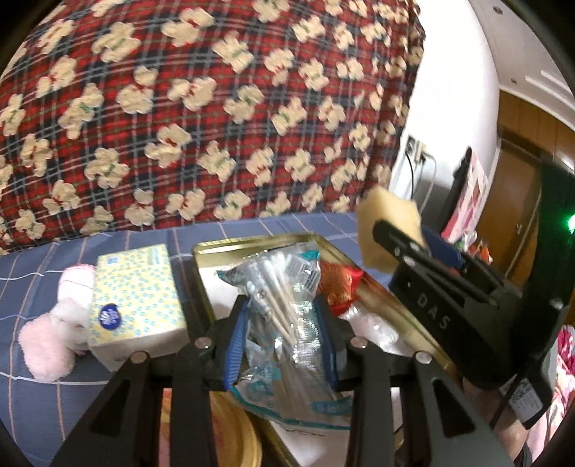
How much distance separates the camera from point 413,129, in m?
0.614 m.
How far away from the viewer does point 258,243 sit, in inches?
12.1 in.
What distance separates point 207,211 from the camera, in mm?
415 mm.
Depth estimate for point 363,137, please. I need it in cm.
50.3 cm.
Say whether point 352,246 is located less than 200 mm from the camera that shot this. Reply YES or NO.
NO.
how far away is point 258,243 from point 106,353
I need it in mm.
236 mm.
